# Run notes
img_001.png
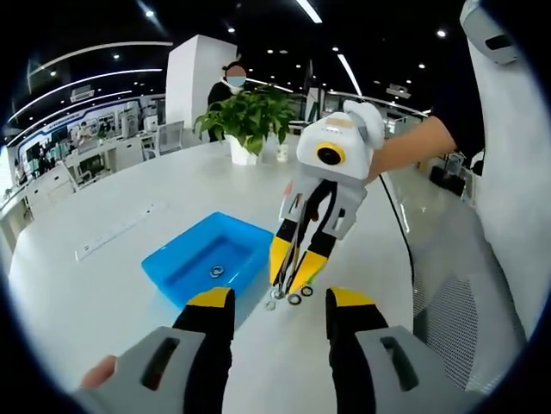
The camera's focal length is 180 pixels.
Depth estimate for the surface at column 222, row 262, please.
27.2cm
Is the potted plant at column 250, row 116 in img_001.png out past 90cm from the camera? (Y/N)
N
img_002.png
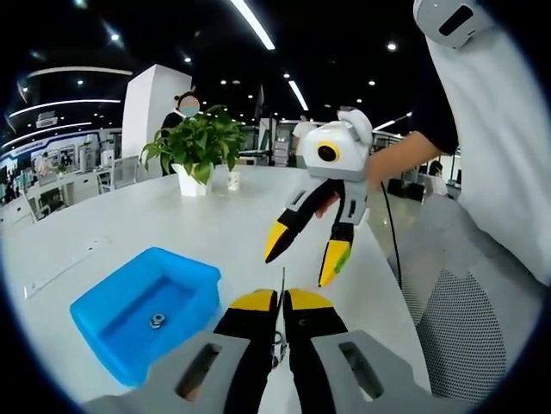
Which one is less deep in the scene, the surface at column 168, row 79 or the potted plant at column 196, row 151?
the potted plant at column 196, row 151
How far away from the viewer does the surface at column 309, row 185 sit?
23.7cm
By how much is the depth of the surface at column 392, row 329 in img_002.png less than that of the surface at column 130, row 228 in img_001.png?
16.2cm
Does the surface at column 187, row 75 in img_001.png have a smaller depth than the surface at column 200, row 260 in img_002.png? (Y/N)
N
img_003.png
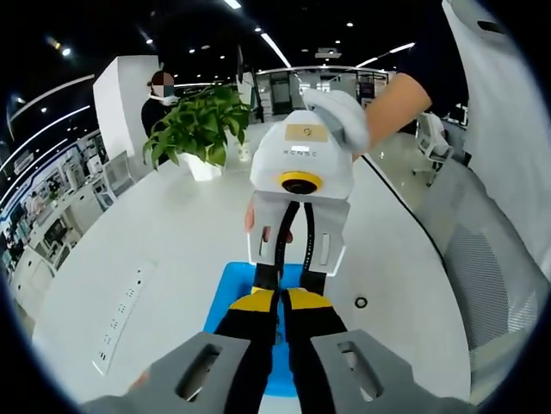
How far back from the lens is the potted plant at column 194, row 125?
45.3cm
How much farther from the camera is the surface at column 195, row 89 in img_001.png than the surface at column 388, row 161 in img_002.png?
209.2cm
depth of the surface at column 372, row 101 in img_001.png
441.9cm
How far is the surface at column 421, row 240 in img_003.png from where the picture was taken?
27.6cm
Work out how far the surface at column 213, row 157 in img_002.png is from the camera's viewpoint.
56.9cm
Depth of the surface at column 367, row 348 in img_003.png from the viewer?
4.3cm
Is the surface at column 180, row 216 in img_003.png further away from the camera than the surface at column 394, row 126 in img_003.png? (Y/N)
Y
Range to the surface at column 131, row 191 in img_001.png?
46.7cm
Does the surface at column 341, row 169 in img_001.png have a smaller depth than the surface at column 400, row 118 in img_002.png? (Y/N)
Y
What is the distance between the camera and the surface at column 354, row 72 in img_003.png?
415.1cm
